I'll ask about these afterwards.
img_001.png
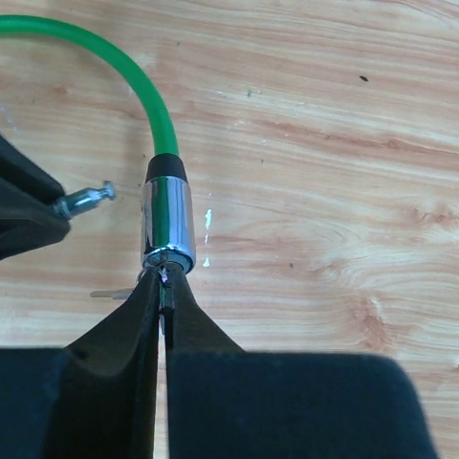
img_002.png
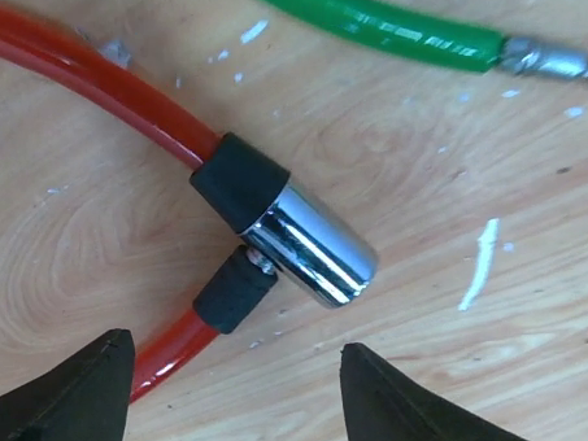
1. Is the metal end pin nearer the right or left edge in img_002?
right
